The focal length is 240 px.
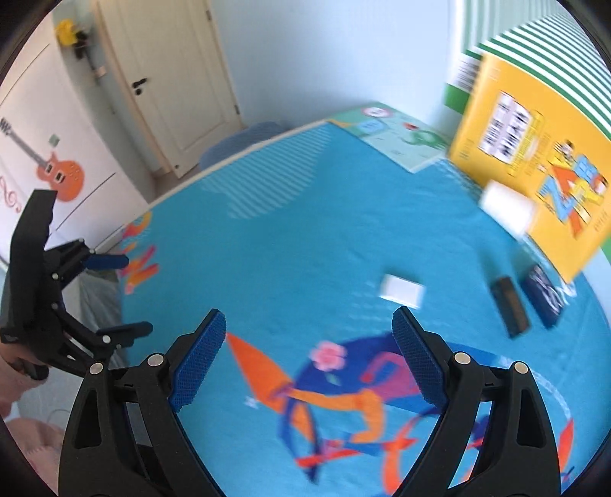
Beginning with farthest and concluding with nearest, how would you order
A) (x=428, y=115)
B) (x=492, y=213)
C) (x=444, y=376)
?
(x=428, y=115)
(x=492, y=213)
(x=444, y=376)

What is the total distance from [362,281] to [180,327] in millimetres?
234

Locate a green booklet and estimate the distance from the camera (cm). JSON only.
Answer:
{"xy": [401, 140], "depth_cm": 40.9}

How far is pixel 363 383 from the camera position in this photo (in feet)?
0.668

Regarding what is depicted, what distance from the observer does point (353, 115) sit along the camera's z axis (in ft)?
1.580

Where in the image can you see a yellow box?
(535,164)

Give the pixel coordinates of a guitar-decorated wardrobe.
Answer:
(57, 172)

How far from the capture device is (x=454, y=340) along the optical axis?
21.0cm

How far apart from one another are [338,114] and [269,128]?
708 millimetres

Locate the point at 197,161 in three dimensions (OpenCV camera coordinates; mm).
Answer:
(-986, -774, 1808)

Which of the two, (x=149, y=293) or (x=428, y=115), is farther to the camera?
(x=428, y=115)

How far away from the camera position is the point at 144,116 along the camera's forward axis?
3.978 feet

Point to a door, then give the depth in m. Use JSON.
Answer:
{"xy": [176, 84], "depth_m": 1.237}

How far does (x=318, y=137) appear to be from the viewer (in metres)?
0.441

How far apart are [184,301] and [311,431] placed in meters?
0.224

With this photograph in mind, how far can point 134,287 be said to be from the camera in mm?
296

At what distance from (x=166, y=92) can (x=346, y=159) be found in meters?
1.737

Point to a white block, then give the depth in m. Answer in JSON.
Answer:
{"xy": [506, 207], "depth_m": 0.244}

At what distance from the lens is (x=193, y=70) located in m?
1.261

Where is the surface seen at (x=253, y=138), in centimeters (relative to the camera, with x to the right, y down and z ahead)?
(-26.9, -54.2, 103.8)

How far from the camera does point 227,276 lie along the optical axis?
28.9 centimetres

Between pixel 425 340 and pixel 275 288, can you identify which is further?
pixel 275 288
